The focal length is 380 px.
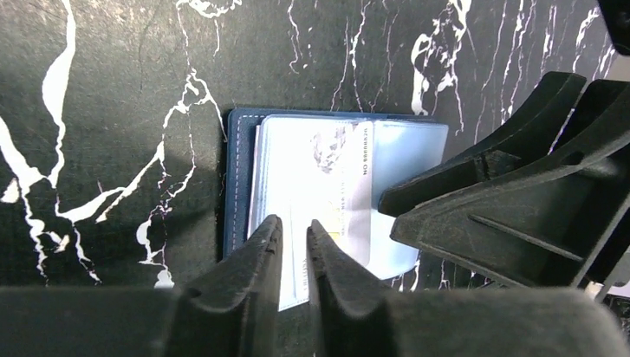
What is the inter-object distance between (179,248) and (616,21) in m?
0.243

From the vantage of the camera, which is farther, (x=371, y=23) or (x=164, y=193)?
(x=371, y=23)

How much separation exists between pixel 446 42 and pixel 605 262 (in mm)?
155

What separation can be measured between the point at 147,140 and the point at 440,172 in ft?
0.490

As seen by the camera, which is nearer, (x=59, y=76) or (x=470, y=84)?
(x=59, y=76)

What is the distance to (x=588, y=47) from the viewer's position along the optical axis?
0.432m

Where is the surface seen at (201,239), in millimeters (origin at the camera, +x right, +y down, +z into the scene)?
(-49, 27, 161)

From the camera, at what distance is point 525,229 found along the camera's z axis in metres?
0.173

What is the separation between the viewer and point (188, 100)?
143 millimetres

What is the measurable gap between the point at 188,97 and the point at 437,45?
17.0 centimetres

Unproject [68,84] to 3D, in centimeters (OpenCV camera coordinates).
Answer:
(-7.9, -3.0, 11.6)

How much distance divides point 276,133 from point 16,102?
0.301 feet

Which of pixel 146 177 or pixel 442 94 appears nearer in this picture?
pixel 146 177

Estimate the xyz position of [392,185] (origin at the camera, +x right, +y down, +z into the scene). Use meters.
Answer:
(0.044, 0.004, 0.218)

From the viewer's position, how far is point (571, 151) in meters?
0.162

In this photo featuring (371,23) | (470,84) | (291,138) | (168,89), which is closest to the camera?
(168,89)

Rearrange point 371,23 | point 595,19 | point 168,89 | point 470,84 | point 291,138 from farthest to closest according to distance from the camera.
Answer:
point 595,19 → point 470,84 → point 371,23 → point 291,138 → point 168,89

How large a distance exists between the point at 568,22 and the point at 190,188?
408 mm

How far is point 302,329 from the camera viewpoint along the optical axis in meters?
0.217

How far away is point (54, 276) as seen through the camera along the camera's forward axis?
0.411 ft

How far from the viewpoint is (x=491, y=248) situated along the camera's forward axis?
0.177 m

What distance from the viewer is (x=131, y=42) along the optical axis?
12.6 centimetres

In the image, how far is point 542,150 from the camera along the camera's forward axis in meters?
0.203
